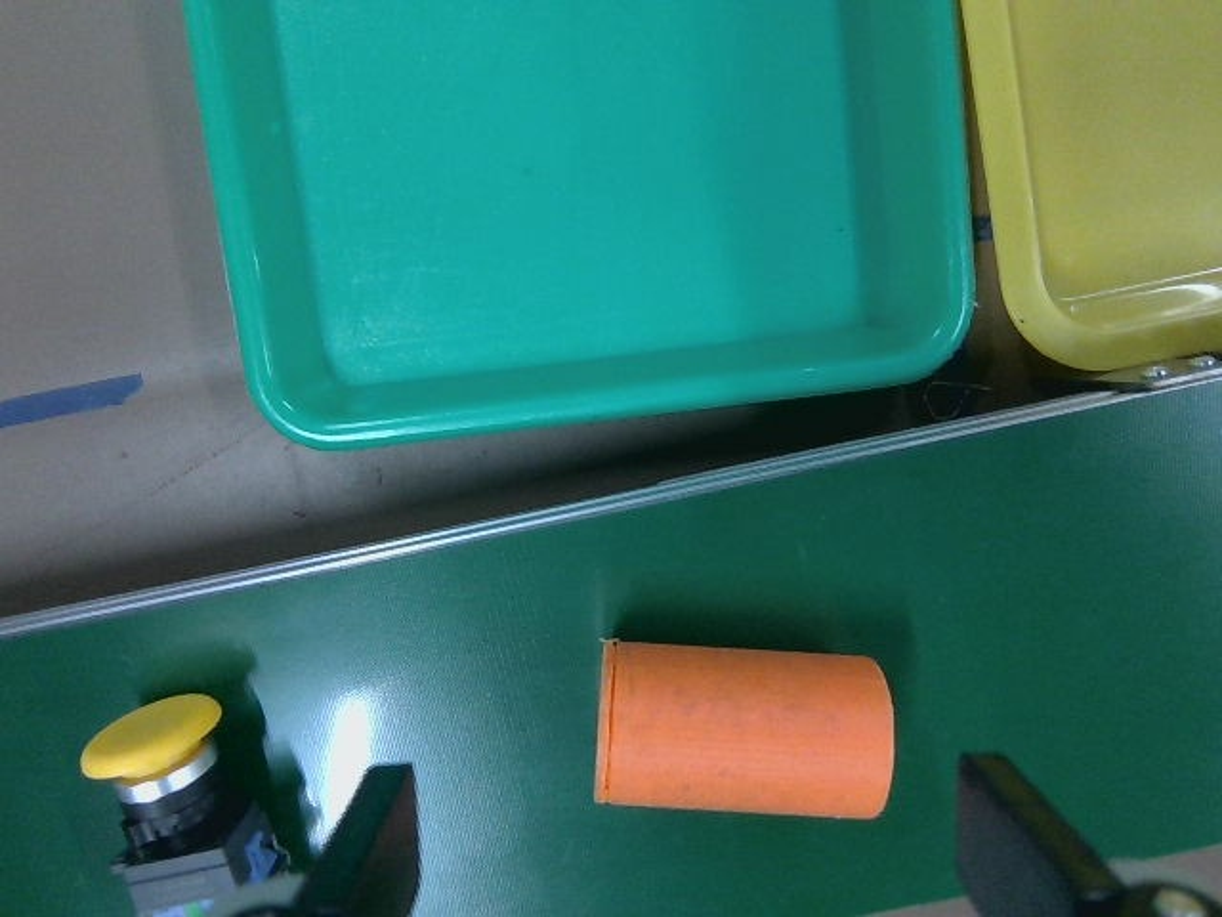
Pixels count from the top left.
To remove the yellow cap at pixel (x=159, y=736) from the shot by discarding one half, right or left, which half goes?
left
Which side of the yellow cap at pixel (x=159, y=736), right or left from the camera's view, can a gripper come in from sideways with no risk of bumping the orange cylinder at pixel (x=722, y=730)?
left
